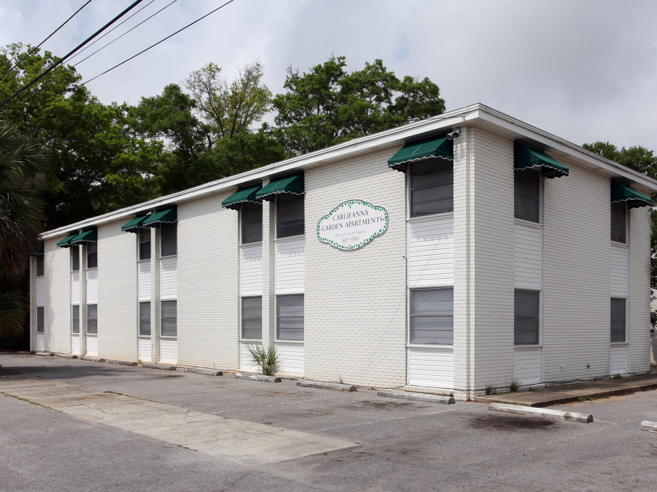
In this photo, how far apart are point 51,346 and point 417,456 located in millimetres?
26045

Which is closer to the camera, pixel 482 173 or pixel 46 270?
pixel 482 173

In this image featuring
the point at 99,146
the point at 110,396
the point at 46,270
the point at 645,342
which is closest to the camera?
the point at 110,396

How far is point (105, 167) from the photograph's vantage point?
37.8m

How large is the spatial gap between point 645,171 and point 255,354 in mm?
31651

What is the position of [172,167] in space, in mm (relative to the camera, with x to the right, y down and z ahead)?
(-9369, -4745, 37774)

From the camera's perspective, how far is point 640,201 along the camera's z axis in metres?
17.0

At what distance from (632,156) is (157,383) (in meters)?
33.3

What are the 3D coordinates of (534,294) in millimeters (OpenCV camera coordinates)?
(4687, 1111, 14022)

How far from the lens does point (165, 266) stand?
2184cm

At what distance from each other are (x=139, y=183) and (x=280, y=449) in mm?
31566

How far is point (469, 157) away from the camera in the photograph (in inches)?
497

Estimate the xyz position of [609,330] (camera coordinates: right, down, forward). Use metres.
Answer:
(7.41, 2.23, 16.23)

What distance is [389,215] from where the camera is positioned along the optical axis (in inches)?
555

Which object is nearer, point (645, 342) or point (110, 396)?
point (110, 396)

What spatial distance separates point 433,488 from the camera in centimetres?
623

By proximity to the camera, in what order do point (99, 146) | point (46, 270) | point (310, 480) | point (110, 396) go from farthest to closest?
point (99, 146) → point (46, 270) → point (110, 396) → point (310, 480)

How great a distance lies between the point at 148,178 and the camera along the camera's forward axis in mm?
39843

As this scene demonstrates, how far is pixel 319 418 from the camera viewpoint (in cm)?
1039

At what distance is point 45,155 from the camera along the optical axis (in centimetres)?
1963

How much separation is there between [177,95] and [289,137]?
27.1ft

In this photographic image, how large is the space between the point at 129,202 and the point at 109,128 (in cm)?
468

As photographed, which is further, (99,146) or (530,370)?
(99,146)
